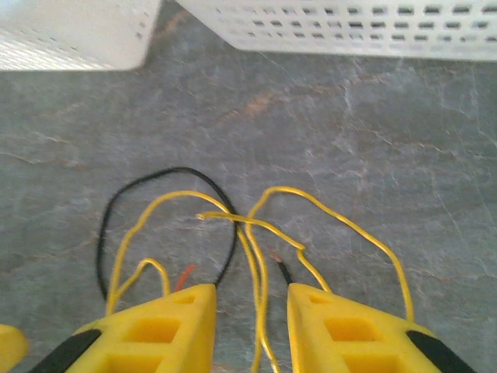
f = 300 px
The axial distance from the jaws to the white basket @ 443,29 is 9.0 cm.
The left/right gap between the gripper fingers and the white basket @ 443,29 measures 8.9 cm to the right.
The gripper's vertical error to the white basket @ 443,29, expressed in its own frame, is 7.6 cm up.
